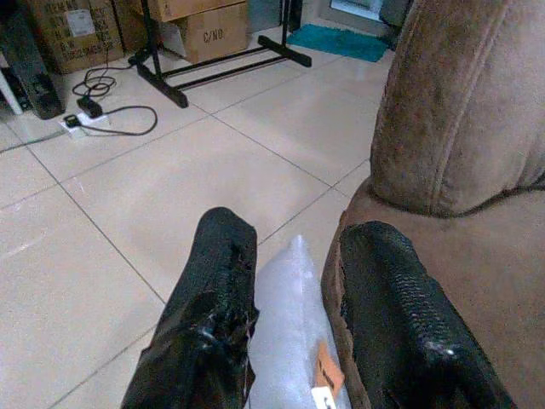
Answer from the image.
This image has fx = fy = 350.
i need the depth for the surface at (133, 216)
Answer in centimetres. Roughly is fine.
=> 89 centimetres.
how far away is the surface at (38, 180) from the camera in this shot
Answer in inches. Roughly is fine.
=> 38 inches.
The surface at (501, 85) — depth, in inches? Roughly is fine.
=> 13 inches.
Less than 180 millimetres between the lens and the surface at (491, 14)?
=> No.
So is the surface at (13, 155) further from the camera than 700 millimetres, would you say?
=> Yes.
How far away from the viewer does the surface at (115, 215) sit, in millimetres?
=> 890 millimetres.
